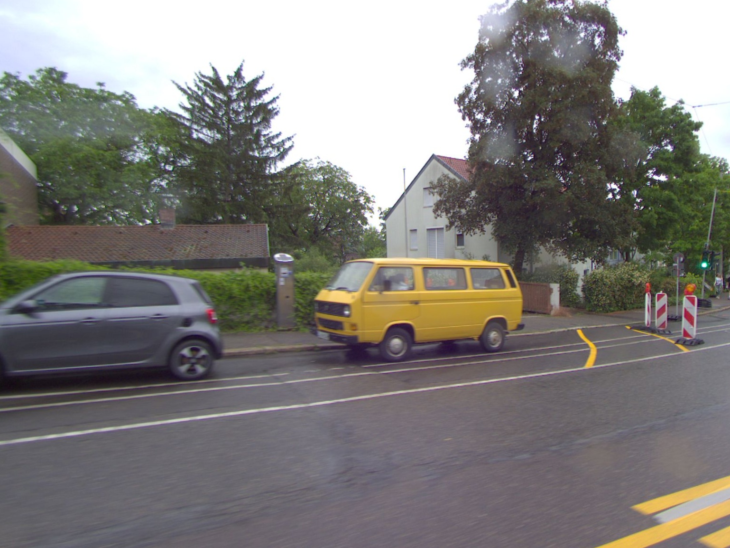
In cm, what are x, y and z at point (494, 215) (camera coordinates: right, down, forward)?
(778, -337, 2739)

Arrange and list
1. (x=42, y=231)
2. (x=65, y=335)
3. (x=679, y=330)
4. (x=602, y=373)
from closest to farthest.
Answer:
1. (x=65, y=335)
2. (x=602, y=373)
3. (x=679, y=330)
4. (x=42, y=231)

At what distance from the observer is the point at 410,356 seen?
875 cm

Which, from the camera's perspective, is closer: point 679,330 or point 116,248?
point 679,330

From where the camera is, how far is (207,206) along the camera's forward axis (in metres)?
35.1

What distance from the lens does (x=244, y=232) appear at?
24.0 m

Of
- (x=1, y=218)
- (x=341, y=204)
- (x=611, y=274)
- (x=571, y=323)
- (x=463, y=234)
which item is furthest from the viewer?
(x=341, y=204)

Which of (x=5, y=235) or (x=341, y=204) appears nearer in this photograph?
(x=5, y=235)

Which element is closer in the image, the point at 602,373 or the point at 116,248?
the point at 602,373

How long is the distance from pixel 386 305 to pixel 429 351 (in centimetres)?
144

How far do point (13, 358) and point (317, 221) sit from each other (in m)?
46.1

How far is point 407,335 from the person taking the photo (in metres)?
8.66

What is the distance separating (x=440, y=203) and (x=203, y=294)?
19377 mm

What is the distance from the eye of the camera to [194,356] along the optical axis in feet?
23.5

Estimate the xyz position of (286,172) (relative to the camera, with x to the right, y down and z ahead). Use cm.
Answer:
(-621, -779, 3818)

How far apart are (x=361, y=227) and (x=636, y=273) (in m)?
39.8

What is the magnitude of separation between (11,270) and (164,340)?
15.8ft

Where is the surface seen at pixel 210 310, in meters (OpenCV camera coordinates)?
(-2.34, 0.54, 7.32)

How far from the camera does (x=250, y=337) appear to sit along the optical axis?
9.95m

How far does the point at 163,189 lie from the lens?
40752 millimetres

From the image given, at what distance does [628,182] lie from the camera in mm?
24091

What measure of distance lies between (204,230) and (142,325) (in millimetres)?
18265

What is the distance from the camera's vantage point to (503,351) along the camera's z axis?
9445 mm
